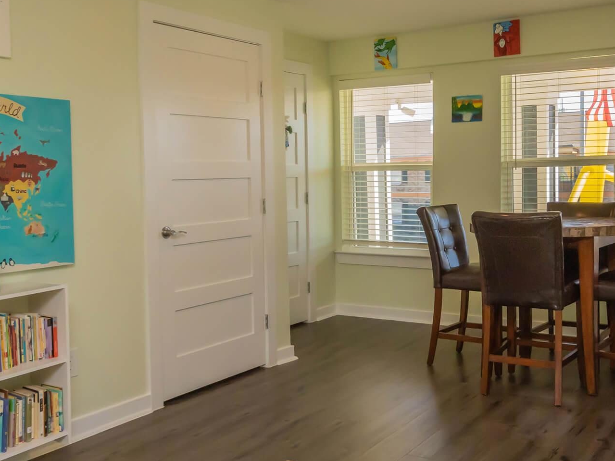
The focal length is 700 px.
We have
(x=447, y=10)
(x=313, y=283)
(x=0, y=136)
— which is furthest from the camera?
(x=313, y=283)

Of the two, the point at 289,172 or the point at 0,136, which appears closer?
the point at 0,136

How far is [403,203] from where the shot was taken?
5762 mm

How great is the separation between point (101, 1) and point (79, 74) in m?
0.40

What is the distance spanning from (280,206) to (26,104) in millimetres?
1855

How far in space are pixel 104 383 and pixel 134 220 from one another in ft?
2.63

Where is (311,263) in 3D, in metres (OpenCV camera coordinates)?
(0.04, 0.27, 5.79)

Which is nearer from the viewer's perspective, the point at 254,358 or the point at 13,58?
the point at 13,58

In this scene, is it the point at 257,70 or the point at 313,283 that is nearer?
the point at 257,70

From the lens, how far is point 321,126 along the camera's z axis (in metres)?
5.89

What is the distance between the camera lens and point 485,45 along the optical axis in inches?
202

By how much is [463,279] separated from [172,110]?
1.94 metres

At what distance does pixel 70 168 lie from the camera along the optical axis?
10.8ft

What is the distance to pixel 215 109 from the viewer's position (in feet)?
13.4

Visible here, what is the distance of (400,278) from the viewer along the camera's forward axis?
5.74m

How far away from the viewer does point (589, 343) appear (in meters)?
3.63

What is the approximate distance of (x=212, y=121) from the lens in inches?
160

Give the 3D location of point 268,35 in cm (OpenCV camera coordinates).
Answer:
(-25, -125, 444)

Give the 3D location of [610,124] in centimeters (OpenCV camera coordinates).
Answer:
(210, -73, 469)

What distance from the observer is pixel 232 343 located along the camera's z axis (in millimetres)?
4241

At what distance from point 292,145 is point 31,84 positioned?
2702mm

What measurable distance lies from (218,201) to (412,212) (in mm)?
2130

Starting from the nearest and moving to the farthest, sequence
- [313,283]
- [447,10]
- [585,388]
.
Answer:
[585,388], [447,10], [313,283]
